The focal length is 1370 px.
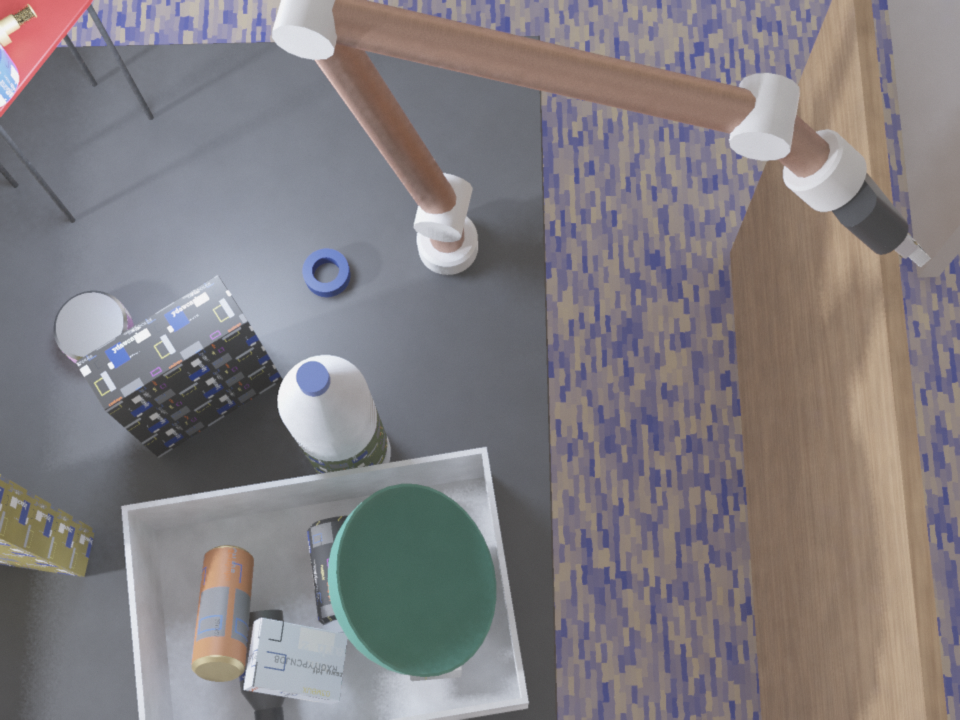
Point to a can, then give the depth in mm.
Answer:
(223,614), 1389 mm

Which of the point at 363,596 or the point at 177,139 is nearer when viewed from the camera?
the point at 363,596

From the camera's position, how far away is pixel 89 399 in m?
1.571

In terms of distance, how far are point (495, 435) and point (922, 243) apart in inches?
45.35

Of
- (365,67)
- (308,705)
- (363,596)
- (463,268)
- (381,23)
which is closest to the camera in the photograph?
(381,23)

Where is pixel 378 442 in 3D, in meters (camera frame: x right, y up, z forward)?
(-0.106, -0.086, 1.431)

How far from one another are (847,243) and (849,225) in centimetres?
36.2

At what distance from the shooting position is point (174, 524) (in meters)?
1.509

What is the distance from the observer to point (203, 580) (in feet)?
4.675

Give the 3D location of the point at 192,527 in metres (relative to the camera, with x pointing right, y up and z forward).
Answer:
(-0.319, -0.186, 1.521)

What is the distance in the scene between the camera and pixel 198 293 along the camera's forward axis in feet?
4.523

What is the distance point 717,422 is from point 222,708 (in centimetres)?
114.3

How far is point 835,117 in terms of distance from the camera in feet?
5.362

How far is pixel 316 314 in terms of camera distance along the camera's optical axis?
62.72 inches

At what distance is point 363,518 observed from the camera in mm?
1367

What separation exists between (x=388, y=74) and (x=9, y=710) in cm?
85.1

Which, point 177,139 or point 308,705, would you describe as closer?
point 308,705

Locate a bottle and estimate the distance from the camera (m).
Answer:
[333, 415], 1.286 m

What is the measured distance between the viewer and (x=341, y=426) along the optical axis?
4.262 ft
